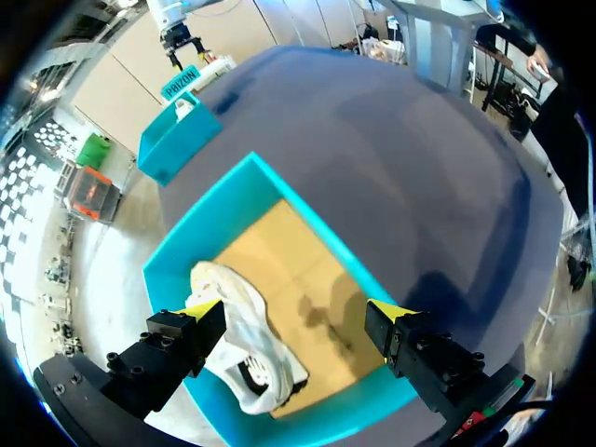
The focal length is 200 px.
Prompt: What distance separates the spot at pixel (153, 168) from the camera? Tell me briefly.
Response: 51 centimetres, roughly.

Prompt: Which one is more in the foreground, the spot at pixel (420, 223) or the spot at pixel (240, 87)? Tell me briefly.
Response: Going with the spot at pixel (420, 223).

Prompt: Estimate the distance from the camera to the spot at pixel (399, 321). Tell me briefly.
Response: It's about 7 centimetres away.

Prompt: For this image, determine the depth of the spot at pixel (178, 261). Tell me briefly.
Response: 33 centimetres, roughly.

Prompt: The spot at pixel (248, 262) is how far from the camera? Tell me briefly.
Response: Maybe 37 centimetres.

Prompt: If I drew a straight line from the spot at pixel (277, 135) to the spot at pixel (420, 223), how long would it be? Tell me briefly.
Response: It comes to 40 centimetres.

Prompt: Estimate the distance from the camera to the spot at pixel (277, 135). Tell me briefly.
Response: It's roughly 48 centimetres from the lens.

